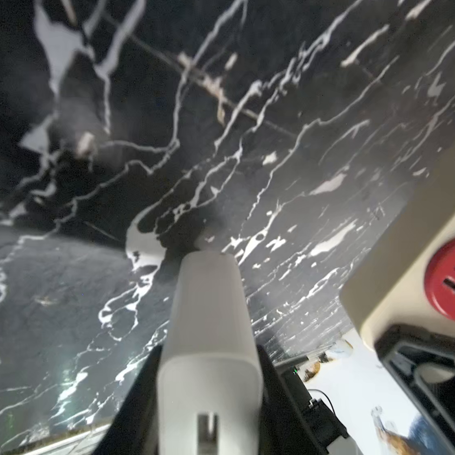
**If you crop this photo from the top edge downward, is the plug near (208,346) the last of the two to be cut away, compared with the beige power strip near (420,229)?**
yes

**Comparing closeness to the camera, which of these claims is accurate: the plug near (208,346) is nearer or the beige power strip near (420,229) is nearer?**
the plug is nearer

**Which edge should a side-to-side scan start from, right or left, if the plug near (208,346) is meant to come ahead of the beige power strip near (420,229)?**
left

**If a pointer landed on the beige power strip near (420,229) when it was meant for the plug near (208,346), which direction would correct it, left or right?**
left

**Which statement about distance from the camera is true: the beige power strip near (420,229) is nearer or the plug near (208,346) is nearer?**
the plug is nearer

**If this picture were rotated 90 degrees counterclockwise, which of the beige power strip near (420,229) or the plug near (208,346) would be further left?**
the beige power strip

